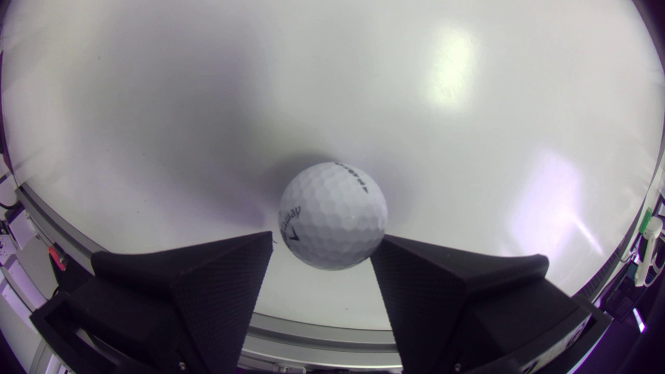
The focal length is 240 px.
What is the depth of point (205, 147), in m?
0.108
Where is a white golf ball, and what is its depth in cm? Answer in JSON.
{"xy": [332, 215], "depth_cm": 9.5}
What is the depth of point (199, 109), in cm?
9.9
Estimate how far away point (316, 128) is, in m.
0.100
